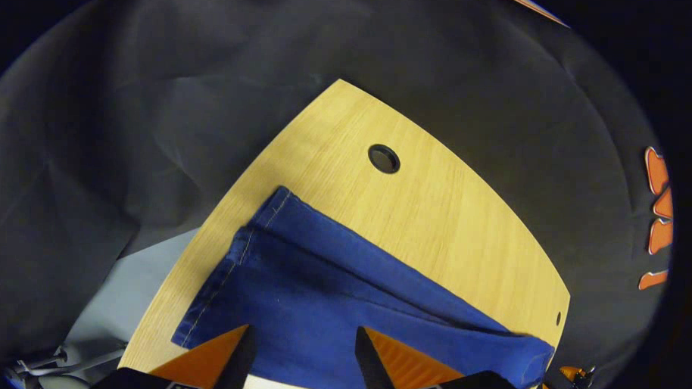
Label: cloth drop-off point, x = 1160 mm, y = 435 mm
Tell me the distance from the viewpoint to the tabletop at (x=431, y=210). The camera is 36.8 cm from the tabletop at (x=431, y=210).
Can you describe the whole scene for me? The camera looks down on a pale wood surface with curved-looking edges and a round dark hole in it. Dark blue fabric with visible stitching is spread over part of the wood, and two black and orange gripper fingers reach in from the bottom. Around the surface is a large dark area, with some orange shapes at the right and some clutter in the lower corners.
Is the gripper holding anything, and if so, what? Nothing that can be seen between its fingers.
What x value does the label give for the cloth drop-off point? The label gives an x value of 1160 mm.
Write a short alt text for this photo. A folded blue cloth lies on a light wooden surface, seen from above by a gripper's camera.
